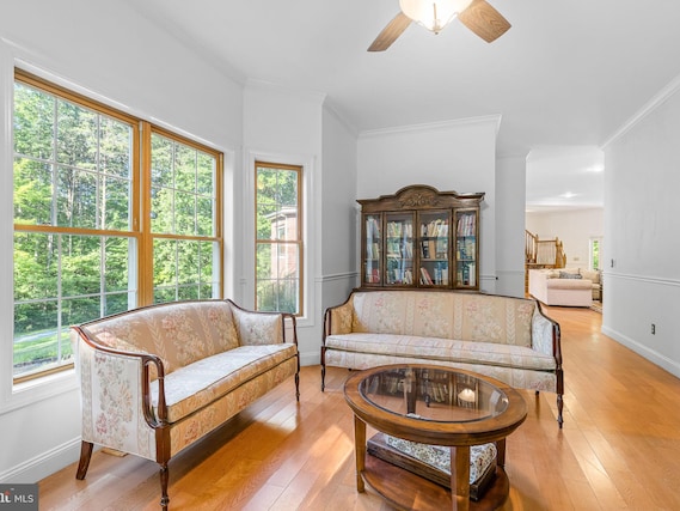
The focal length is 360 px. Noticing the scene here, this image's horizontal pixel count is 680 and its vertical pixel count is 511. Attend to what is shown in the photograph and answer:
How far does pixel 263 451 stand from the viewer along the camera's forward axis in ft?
6.99

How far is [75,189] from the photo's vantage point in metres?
2.18

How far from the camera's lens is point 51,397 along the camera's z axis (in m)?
1.93

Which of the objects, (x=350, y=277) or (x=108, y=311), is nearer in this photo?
(x=108, y=311)

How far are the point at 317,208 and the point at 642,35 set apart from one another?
2.97 meters

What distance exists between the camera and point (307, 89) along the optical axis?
360 cm

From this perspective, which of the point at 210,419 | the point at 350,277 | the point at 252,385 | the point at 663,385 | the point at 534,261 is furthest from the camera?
the point at 534,261

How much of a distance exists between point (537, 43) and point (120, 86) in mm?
3024

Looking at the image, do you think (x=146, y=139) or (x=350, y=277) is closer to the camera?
(x=146, y=139)

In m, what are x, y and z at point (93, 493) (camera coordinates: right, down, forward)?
(-1.20, 1.16, 1.75)

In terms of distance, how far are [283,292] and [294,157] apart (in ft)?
4.66

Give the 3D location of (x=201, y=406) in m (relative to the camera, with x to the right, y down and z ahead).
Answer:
(-0.72, 0.78, 1.85)

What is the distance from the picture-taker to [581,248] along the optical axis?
37.9ft

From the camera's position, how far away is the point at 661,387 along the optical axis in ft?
10.5

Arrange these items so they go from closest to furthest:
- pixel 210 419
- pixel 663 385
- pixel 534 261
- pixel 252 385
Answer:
pixel 210 419 < pixel 252 385 < pixel 663 385 < pixel 534 261

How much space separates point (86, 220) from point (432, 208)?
3279 millimetres

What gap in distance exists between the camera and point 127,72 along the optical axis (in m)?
2.38

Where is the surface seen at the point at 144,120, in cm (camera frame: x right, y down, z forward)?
(-142, -98, 259)

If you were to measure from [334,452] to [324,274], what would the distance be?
6.72ft

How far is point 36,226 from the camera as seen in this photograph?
195 centimetres

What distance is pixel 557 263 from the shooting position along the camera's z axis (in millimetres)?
11656

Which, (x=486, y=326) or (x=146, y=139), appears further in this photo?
(x=486, y=326)

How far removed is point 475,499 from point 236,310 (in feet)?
6.92
